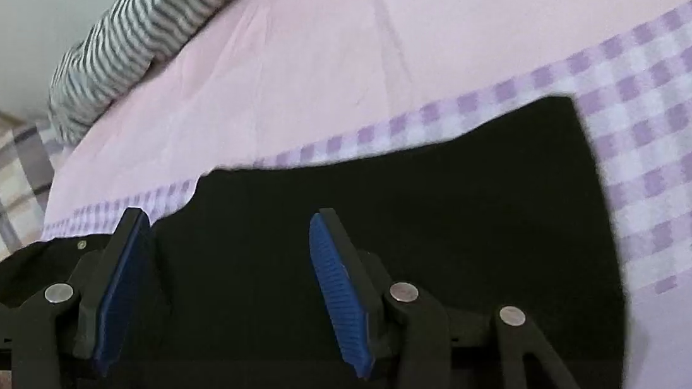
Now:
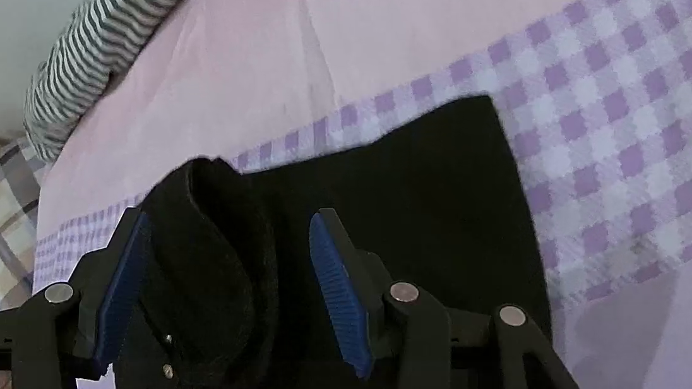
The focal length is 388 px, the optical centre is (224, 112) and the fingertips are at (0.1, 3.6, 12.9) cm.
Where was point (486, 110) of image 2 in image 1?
[569, 113]
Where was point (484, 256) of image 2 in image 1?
[567, 250]
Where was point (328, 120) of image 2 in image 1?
[407, 116]
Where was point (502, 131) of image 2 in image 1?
[583, 134]
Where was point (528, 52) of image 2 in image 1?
[604, 65]
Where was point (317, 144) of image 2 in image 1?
[394, 139]
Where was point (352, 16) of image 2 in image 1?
[434, 19]
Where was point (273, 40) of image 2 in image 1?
[345, 37]
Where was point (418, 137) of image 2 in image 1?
[500, 135]
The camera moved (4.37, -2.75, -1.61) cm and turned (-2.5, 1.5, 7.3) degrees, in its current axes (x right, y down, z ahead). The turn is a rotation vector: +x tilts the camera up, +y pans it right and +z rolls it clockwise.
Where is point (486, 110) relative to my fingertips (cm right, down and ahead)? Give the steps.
Match in image 1: (569, 113)
Lens distortion: too large to triangulate
Depth ≈ 15.5 cm
Right of the camera ≈ 12.6 cm
Down from the camera ≈ -0.1 cm
From the fingertips = (right, down, depth) − fingertips = (12.6, -0.1, 15.5) − (0.1, 3.6, 12.9) = (12.5, -3.7, 2.6) cm
Between the fingers? no
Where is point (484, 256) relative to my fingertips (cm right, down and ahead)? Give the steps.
Match in image 1: (567, 250)
Lens distortion: too large to triangulate
Depth ≈ 13.7 cm
Right of the camera ≈ 11.8 cm
Down from the camera ≈ 6.5 cm
From the fingertips = (right, down, depth) − fingertips = (11.8, 6.5, 13.7) − (0.1, 3.6, 12.9) = (11.7, 2.9, 0.8) cm
Between the fingers? no
